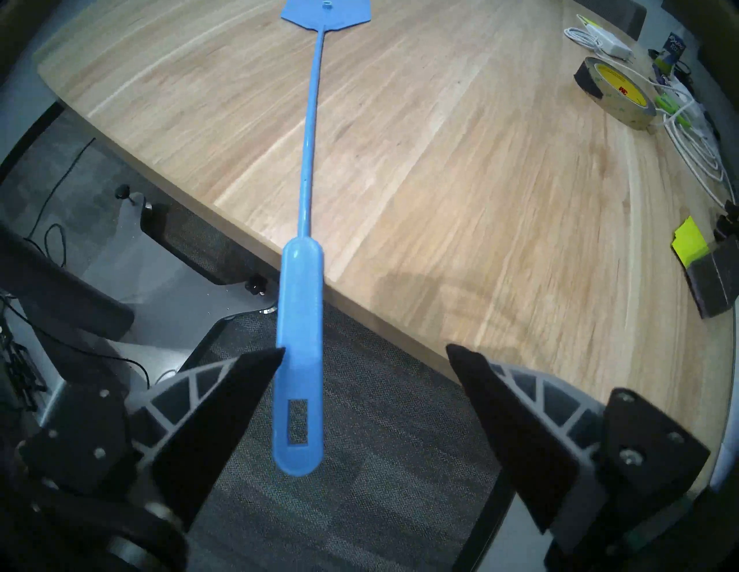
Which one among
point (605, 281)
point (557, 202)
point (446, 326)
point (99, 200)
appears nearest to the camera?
point (446, 326)

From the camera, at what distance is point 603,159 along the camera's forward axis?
218 millimetres

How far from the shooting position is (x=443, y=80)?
235mm

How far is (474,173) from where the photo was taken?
190 millimetres

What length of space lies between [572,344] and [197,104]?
1.027 feet

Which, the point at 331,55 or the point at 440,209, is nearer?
the point at 440,209

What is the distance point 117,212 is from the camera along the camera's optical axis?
101.0cm

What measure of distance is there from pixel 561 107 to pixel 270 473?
0.988 m

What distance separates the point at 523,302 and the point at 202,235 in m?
1.121

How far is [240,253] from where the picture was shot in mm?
991

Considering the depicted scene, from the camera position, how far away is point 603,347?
0.484 ft

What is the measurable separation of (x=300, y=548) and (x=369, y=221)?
0.947m

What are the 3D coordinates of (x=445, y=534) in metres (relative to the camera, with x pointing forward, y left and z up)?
(0.695, -0.233, -0.746)

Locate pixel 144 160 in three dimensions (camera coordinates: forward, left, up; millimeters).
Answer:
(174, 157, 85)

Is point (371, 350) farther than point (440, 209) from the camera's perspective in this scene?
Yes

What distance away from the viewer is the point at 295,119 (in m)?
0.197

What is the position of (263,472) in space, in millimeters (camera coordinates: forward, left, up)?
(729, 289, -550)

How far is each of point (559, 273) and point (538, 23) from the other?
0.488 meters

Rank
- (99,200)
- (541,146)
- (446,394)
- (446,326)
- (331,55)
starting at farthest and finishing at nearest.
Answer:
(99,200), (446,394), (331,55), (541,146), (446,326)

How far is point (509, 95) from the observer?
0.779ft

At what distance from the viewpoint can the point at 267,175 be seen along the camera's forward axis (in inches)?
6.89

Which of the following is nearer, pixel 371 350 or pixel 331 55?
pixel 331 55

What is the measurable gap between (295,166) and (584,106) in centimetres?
31.3
